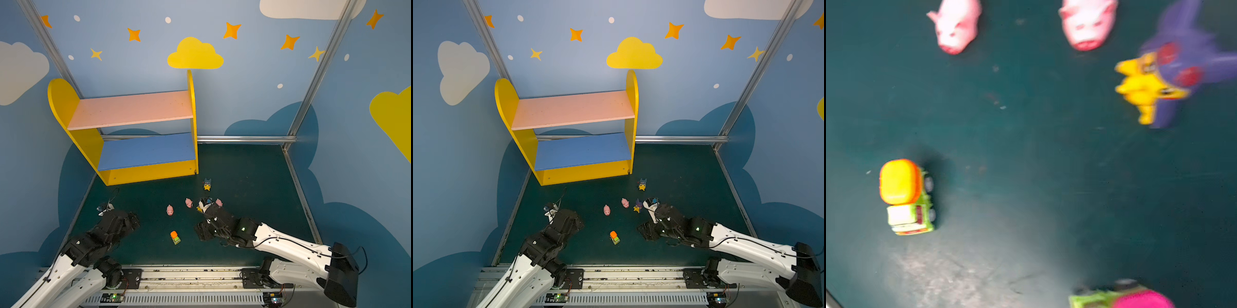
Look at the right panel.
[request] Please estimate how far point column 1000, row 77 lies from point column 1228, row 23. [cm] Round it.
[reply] 15cm
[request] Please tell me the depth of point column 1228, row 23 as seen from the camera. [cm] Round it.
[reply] 23cm
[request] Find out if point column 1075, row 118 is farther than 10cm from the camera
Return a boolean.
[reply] True
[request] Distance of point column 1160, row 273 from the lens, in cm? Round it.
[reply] 21cm
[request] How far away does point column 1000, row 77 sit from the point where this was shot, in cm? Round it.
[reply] 25cm
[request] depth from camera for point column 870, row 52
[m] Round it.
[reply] 0.28m
